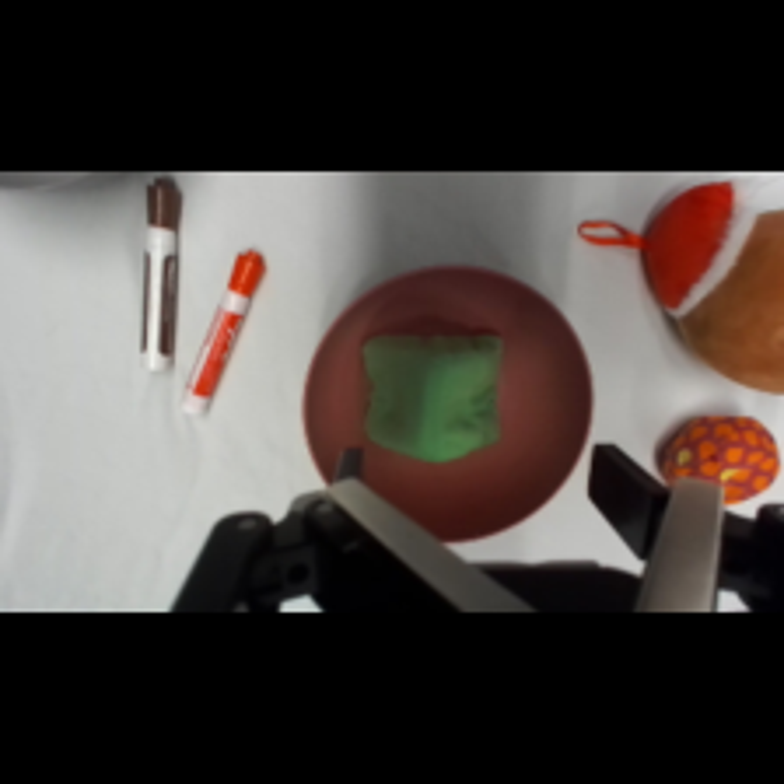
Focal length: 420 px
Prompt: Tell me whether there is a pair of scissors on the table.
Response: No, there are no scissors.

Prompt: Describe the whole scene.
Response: A robot gripper reaches over a white surface toward a round reddish dish holding a green, squarish fabric-like object. Two markers lie to the left of the dish. On the right are a brown, white and red item with a red loop and an orange and purple patterned rounded object.

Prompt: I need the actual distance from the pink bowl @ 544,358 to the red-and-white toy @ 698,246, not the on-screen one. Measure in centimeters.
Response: 10.7 centimeters.

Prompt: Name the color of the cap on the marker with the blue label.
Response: Neither marker has a blue label; one is red and the other is brown, each with a matching cap.

